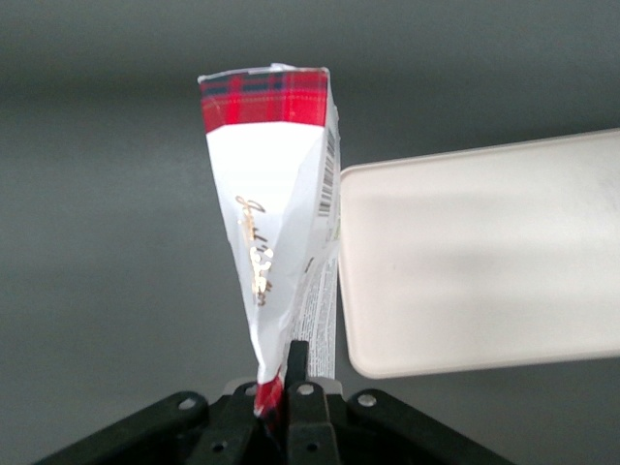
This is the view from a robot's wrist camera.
Of the two, the box located at (x=276, y=223) and pixel (x=493, y=374), which one is farther back?
(A) pixel (x=493, y=374) (B) the box located at (x=276, y=223)
A
What's the camera's distance to pixel (x=465, y=239)?
(A) 45.5 centimetres (B) 26.0 centimetres
A
how far between the box located at (x=276, y=223) and pixel (x=456, y=249)
(A) 72.3 centimetres (B) 21.6 centimetres (C) 39.5 centimetres (D) 11.8 centimetres
C
How far does the camera sit from pixel (x=456, y=249)?
(A) 76.6 centimetres (B) 45.7 centimetres
B
Please give distance of pixel (x=537, y=299) from pixel (x=466, y=328).
(A) 9.2 centimetres (B) 17.2 centimetres
A
